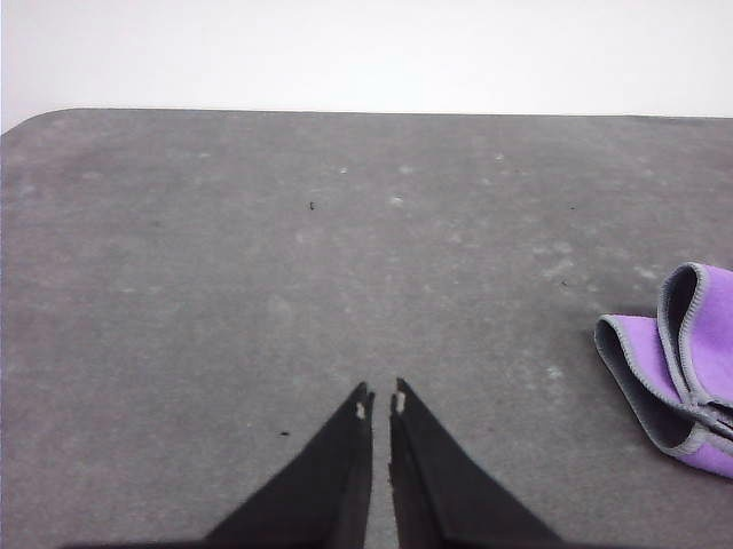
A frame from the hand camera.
<question>how far away is the surface at (x=121, y=463) from the camera in this shot
Give it in centimetres. Digits only.</question>
<answer>23.7</answer>
<question>how far away is the surface at (x=93, y=58) from the camera in this shot
Give it in centimetres. Digits only.</question>
<answer>63.6</answer>
<question>how far away is the surface at (x=546, y=177) from the camera in this shot
Give it in centimetres. Digits only.</question>
<answer>53.8</answer>
<question>how far away is the surface at (x=237, y=183) from the camera in this shot
Give it in centimetres. Digits only.</question>
<answer>49.5</answer>
<question>how far away is the surface at (x=592, y=448) from the camera in this shot
Give it in centimetres. Digits only.</question>
<answer>25.5</answer>
<question>how far away is the surface at (x=375, y=124) from the camera in this shot
Give it in centimetres. Digits only.</question>
<answer>66.5</answer>
<question>How far back from the lens is the surface at (x=441, y=199)? Give it in centimetres. Digits only.</question>
<answer>48.5</answer>
